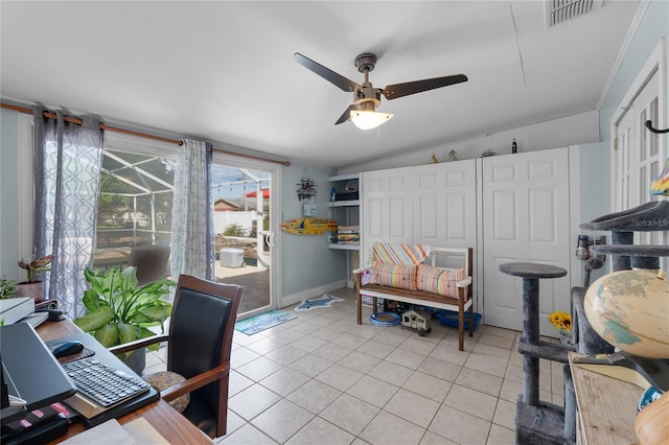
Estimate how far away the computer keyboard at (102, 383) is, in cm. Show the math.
Opposite edges: (62, 365), (136, 397)
Real span ~ 23.9 cm
Apparent span = sqrt((136 - 62)**2 + (397 - 365)**2) = 81 px
Focal length ~ 280 px
Depth = focal length * real span / apparent span = 280 * 23.9 / 81 = 82.6 cm
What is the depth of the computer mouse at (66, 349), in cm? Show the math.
Opposite edges: (52, 353), (83, 345)
Real span ~ 11.7 cm
Apparent span = sqrt((83 - 52)**2 + (353 - 345)**2) = 32 px
Depth = focal length * real span / apparent span = 280 * 11.7 / 32 = 102.4 cm
